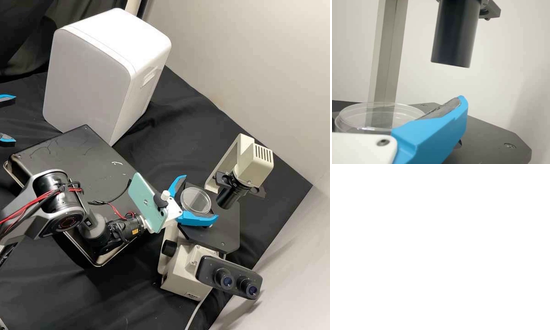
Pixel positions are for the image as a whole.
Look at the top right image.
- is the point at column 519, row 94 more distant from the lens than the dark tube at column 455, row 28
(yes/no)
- Yes
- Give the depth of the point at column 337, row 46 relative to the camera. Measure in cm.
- About 80.3 cm
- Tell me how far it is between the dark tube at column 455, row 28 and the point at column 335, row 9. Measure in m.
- About 0.851 m
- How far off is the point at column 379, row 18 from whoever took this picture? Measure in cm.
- About 27.4 cm
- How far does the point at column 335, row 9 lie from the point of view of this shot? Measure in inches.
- About 30.9 in
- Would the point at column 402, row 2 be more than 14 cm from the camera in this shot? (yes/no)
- Yes
